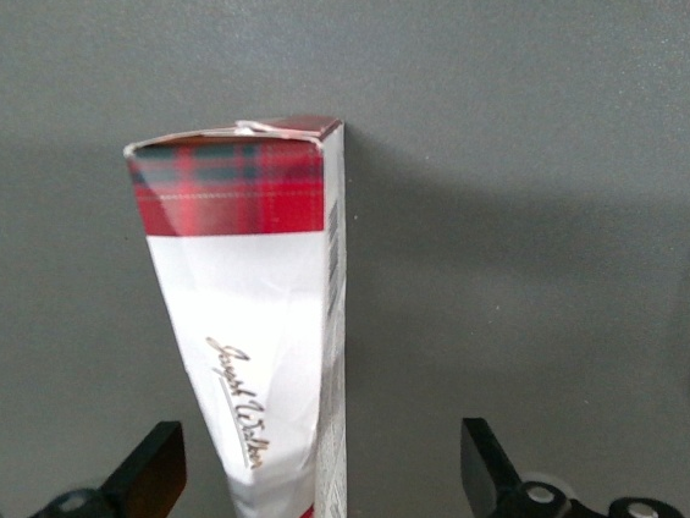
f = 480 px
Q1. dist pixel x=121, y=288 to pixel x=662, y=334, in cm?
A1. 24.1 cm

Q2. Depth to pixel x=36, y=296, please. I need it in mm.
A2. 218 mm

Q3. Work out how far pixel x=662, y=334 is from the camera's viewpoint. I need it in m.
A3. 0.203 m

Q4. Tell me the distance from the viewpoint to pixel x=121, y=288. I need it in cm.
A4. 21.4 cm

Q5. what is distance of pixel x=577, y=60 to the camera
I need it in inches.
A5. 6.9 in

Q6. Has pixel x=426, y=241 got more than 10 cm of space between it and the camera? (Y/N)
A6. Y

